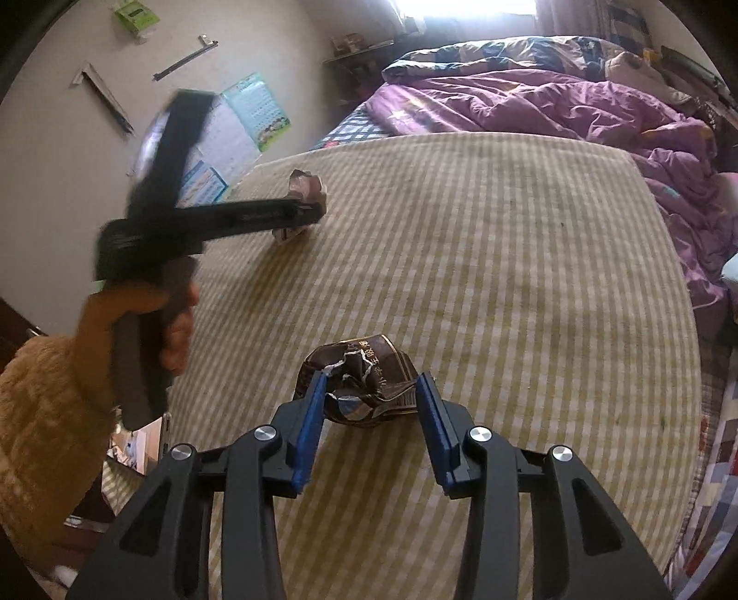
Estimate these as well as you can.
Q: Point (585, 192) is how far from the camera?
A: about 6.8 inches
Q: what is distance of point (398, 474) to the camera
A: about 5.0 inches
Q: Find the depth of point (520, 239).
A: about 6.8 inches
Q: Is point (184, 432) out past 20 inches from the camera?
A: nope
Q: Which object lies further away from the lens, point (342, 258) or point (346, 333)?
A: point (342, 258)
Q: Estimate the distance from the camera to point (398, 321).
A: about 6.9 inches
